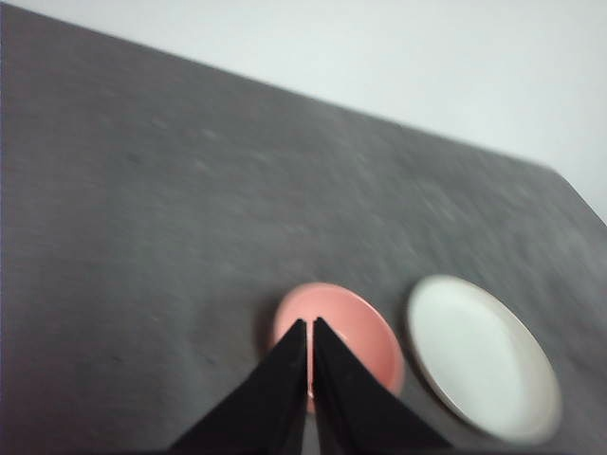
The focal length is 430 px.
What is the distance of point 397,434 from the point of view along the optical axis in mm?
70

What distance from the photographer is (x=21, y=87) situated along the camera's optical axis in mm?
487

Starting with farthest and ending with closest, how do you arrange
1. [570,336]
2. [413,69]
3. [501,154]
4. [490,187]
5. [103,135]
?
[501,154] > [490,187] > [413,69] > [570,336] > [103,135]

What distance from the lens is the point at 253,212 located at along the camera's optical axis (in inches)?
20.35

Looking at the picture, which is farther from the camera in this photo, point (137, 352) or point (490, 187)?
point (490, 187)

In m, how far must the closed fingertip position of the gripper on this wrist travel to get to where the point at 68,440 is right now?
0.256

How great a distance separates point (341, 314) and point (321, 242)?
0.446 feet

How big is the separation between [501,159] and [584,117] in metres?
0.209

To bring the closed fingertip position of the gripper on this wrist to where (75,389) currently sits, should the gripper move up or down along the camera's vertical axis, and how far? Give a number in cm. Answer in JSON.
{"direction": "down", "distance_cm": 8.6}

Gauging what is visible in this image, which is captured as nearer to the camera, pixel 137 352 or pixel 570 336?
pixel 137 352

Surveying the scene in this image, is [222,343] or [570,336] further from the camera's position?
[570,336]

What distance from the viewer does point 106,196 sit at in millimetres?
437

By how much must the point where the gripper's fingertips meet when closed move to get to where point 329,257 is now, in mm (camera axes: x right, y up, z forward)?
(22, -6, 402)

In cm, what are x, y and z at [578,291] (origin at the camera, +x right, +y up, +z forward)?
(46.1, -10.9, 74.7)

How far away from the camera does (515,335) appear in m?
0.556

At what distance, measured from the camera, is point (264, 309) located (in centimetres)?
43.0

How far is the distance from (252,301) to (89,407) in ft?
0.545

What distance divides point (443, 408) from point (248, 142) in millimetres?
415

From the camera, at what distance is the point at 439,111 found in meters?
0.897

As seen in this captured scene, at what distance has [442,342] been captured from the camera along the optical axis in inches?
19.80

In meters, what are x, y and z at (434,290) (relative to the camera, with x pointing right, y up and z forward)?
(0.156, -0.079, 0.543)

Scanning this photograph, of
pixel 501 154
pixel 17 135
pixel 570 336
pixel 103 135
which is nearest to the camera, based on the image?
pixel 17 135

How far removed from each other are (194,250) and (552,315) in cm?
54.5

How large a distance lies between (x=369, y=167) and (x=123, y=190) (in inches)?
15.79

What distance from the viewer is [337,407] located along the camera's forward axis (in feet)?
0.262

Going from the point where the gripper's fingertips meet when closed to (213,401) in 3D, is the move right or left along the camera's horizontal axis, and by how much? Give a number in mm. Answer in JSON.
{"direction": "left", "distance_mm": 79}

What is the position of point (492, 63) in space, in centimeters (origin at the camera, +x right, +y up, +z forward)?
(35.3, 32.1, 84.0)
